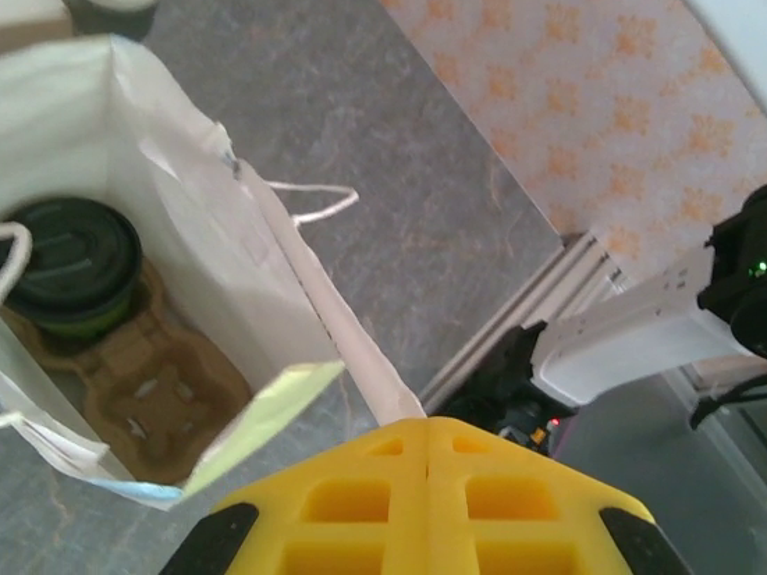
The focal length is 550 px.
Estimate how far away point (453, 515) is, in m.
0.062
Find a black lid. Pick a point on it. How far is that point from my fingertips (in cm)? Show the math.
Where the fingertips would meet: pixel (426, 444), depth ≈ 9.4 cm
Black lid: pixel (84, 268), depth ≈ 35.0 cm
Forward = object depth - fingertip depth = 35.0 - 9.4 = 25.6 cm
Right of the fingertips ≈ -21.7 cm
Down from the fingertips ≈ -1.8 cm
Total distance = √(forward² + right² + down²) = √(25.6² + (-21.7)² + (-1.8)²) = 33.6 cm
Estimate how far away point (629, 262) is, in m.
0.780
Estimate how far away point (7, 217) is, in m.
0.353
